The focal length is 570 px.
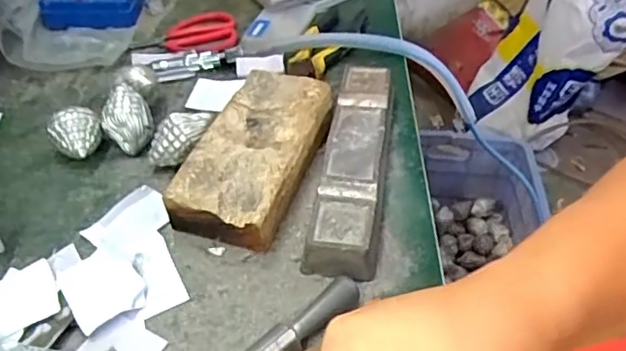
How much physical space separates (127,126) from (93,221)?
95 millimetres

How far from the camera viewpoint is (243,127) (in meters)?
0.524

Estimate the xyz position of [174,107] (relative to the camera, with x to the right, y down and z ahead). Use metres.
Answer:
(-0.150, -0.073, 0.620)

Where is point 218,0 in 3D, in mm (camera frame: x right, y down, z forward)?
(-128, -237, 778)

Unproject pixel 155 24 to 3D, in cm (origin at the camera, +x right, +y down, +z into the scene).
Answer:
(-20.3, -19.4, 74.0)

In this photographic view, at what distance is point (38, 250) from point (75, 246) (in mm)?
35

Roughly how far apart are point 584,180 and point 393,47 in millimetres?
1109

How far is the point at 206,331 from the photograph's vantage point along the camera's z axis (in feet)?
1.340

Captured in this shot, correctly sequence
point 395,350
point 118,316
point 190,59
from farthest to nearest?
point 190,59 → point 118,316 → point 395,350

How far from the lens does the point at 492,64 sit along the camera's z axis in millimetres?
1500

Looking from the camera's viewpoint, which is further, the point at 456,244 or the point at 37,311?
the point at 456,244

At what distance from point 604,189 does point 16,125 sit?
557mm

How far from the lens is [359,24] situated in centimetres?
70.0

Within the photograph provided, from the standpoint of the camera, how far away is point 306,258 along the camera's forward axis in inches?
16.95

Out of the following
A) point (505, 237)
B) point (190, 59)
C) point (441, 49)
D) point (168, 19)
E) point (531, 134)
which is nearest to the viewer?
point (190, 59)

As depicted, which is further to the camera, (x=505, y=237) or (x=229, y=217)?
(x=505, y=237)

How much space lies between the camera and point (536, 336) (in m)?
0.198

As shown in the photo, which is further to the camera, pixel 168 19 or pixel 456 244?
pixel 456 244

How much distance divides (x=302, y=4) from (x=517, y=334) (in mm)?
595

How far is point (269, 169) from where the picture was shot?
46.6cm

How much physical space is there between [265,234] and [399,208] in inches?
4.57

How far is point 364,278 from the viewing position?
0.430 meters

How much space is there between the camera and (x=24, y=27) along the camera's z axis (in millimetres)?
707
